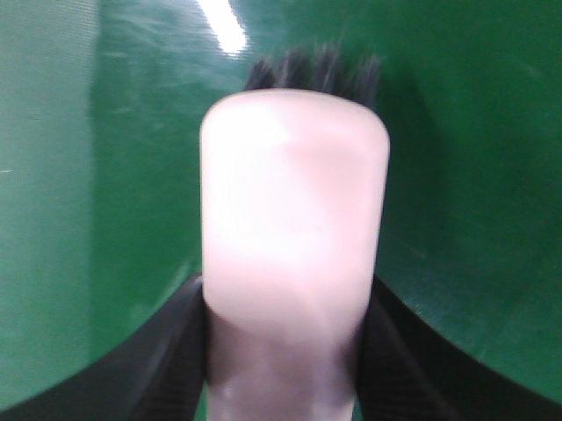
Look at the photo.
Seen from the camera, the point at 29,379 lies at a depth of 22.9 cm.
From the look of it, the point at 286,120 is 9.3 cm from the camera.
The camera is separated from the point at 400,69 by 14.5 cm.
Along the viewing axis, the point at 108,146 lies beyond the point at 244,345 by 9.0 cm.
